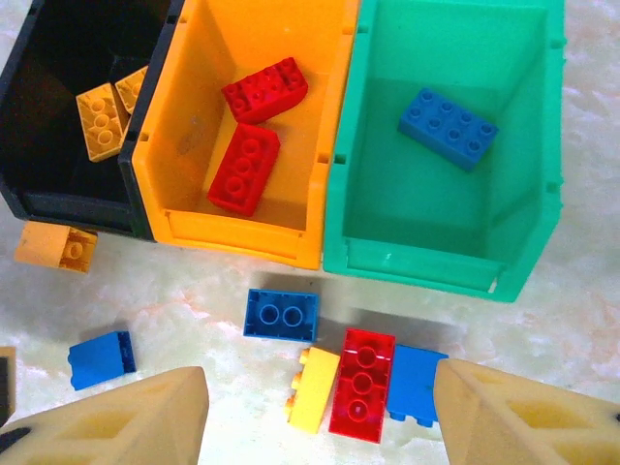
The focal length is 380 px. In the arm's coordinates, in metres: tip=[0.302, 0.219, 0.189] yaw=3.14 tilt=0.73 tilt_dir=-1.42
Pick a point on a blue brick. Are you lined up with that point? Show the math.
Blue brick: at (276, 315)
Spot straight below the gripper: (353, 358)
Gap right in the image ≈ -0.052 m
Gap up in the image ≈ 0.029 m
Image right, in the arm's axes = (cos(yaw), sin(yaw)) = (cos(3.14), sin(3.14)) = (-1.000, 0.002)
Image up, in the arm's axes = (-sin(yaw), cos(yaw)) = (-0.002, -1.000)
Move = gap right * image right + gap up * image up = -0.052 * (-1.000, 0.002) + 0.029 * (-0.002, -1.000) = (0.052, -0.029) m
New position = tip + move = (0.302, 0.219) + (0.052, -0.029) = (0.354, 0.190) m
Length of the move = sqrt(0.052^2 + (-0.029)^2) = 0.060 m
Lined up (within 0.02 m)? 0.060 >= 0.02, so no
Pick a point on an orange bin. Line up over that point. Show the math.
Orange bin: at (225, 41)
Spot straight below the gripper: (353, 358)
Gap right in the image ≈ -0.087 m
Gap up in the image ≈ 0.241 m
Image right, in the arm's axes = (cos(yaw), sin(yaw)) = (cos(3.14), sin(3.14)) = (-1.000, 0.002)
Image up, in the arm's axes = (-sin(yaw), cos(yaw)) = (-0.002, -1.000)
Move = gap right * image right + gap up * image up = -0.087 * (-1.000, 0.002) + 0.241 * (-0.002, -1.000) = (0.087, -0.241) m
New position = tip + move = (0.302, 0.219) + (0.087, -0.241) = (0.389, -0.022) m
Length of the move = sqrt(0.087^2 + (-0.241)^2) = 0.256 m
Lined up already (within 0.02 m)? 0.256 >= 0.02, so no
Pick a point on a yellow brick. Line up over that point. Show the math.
Yellow brick: at (313, 383)
Spot straight below the gripper: (353, 358)
Gap right in the image ≈ -0.025 m
Gap up in the image ≈ -0.014 m
Image right, in the arm's axes = (cos(yaw), sin(yaw)) = (cos(3.14), sin(3.14)) = (-1.000, 0.002)
Image up, in the arm's axes = (-sin(yaw), cos(yaw)) = (-0.002, -1.000)
Move = gap right * image right + gap up * image up = -0.025 * (-1.000, 0.002) + (-0.014) * (-0.002, -1.000) = (0.025, 0.014) m
New position = tip + move = (0.302, 0.219) + (0.025, 0.014) = (0.327, 0.233) m
Length of the move = sqrt(0.025^2 + 0.014^2) = 0.029 m
Lined up already (within 0.02 m)? 0.029 >= 0.02, so no
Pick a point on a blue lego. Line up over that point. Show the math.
Blue lego: at (436, 121)
Spot straight below the gripper: (353, 358)
Gap right in the image ≈ 0.068 m
Gap up in the image ≈ 0.160 m
Image right, in the arm's axes = (cos(yaw), sin(yaw)) = (cos(3.14), sin(3.14)) = (-1.000, 0.002)
Image up, in the arm's axes = (-sin(yaw), cos(yaw)) = (-0.002, -1.000)
Move = gap right * image right + gap up * image up = 0.068 * (-1.000, 0.002) + 0.160 * (-0.002, -1.000) = (-0.068, -0.160) m
New position = tip + move = (0.302, 0.219) + (-0.068, -0.160) = (0.234, 0.059) m
Length of the move = sqrt((-0.068)^2 + (-0.160)^2) = 0.174 m
Lined up already (within 0.02 m)? 0.174 >= 0.02, so no
